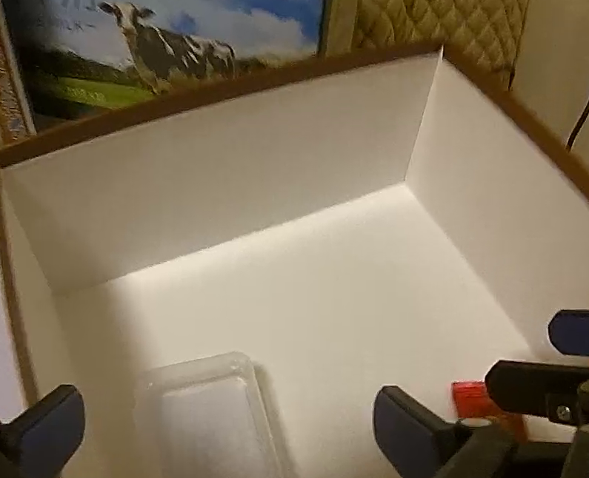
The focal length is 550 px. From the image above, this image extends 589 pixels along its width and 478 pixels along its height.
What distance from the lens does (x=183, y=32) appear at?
312mm

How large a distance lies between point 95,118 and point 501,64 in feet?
2.029

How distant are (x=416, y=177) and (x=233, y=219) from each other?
13.0cm

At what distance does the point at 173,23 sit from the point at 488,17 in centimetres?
46.4

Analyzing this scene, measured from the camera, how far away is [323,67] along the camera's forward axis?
26.9 cm

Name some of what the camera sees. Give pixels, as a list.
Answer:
- clear plastic container [213,426]
- red packet [474,396]

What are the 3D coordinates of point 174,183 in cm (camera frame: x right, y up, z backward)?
(-6.1, 2.8, -27.6)

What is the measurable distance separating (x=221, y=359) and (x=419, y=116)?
0.189 metres

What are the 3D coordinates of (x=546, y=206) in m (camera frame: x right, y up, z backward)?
(0.131, 0.018, -0.266)

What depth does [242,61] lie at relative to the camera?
1.039 feet

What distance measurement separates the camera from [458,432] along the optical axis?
0.333 feet

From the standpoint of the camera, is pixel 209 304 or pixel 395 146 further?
pixel 395 146

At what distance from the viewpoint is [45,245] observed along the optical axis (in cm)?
26.1

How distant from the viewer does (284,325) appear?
0.305m

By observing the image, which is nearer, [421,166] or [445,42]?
[445,42]

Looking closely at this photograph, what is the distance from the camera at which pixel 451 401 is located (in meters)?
0.285

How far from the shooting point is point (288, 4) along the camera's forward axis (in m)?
0.280

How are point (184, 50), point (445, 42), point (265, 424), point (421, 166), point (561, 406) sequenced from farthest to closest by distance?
point (421, 166)
point (184, 50)
point (445, 42)
point (265, 424)
point (561, 406)
